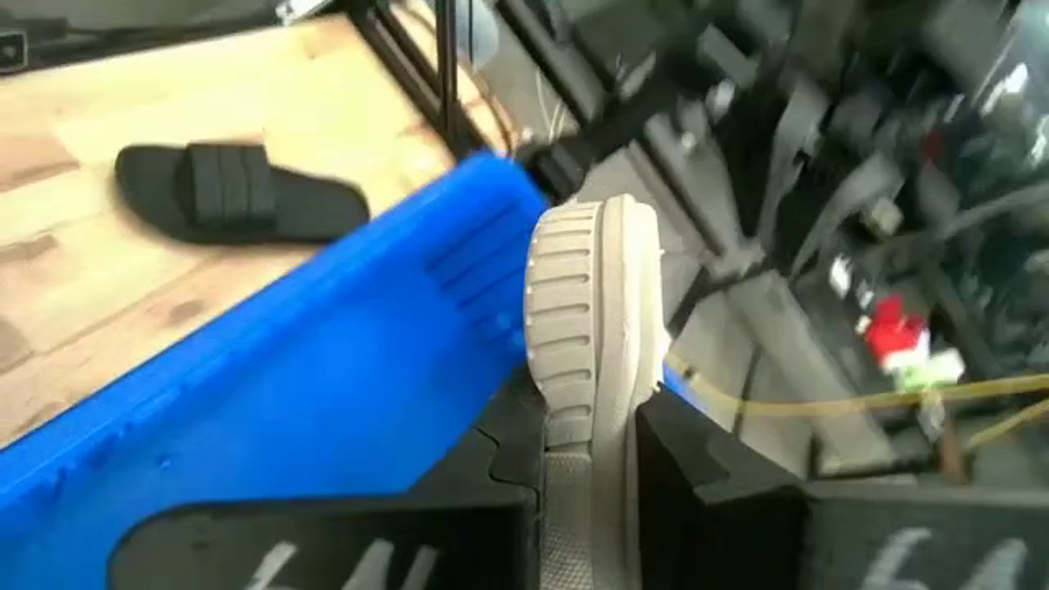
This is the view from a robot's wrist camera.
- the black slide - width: 4 inches
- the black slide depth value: 19 inches
